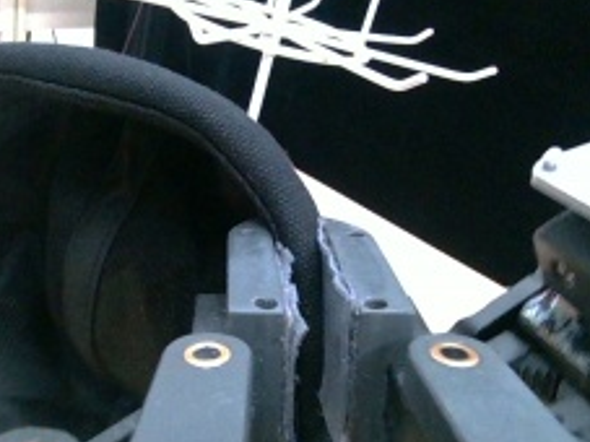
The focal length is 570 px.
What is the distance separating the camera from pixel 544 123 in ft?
3.36

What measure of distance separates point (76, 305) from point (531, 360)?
154 millimetres

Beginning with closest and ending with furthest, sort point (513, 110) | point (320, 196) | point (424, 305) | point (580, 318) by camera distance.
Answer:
point (580, 318) < point (424, 305) < point (320, 196) < point (513, 110)

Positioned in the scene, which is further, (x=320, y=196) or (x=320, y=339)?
(x=320, y=196)

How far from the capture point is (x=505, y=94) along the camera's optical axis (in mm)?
1037

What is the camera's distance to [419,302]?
1.581 ft

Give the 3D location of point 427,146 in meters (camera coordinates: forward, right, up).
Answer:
(1.118, 0.250, 0.141)

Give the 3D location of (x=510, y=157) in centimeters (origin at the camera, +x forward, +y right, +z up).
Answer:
(106.3, 38.5, 11.4)

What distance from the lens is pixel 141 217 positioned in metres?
0.19

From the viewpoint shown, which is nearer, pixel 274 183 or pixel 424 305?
pixel 274 183

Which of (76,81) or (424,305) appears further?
(424,305)

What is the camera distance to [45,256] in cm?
19.9

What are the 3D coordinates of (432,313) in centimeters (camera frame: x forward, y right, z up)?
(47.5, 11.1, -7.6)

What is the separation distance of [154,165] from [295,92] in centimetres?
102.8

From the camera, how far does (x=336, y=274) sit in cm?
9.3

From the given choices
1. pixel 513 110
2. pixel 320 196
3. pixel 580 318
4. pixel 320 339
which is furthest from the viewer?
pixel 513 110

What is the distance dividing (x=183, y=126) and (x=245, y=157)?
0.01 meters

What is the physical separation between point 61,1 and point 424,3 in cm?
108.0

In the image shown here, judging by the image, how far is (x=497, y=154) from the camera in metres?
1.07

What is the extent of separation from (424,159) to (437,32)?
0.766ft

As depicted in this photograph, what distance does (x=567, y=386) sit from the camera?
0.18 metres

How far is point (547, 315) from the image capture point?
18.7 cm

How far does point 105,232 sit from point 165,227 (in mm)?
21
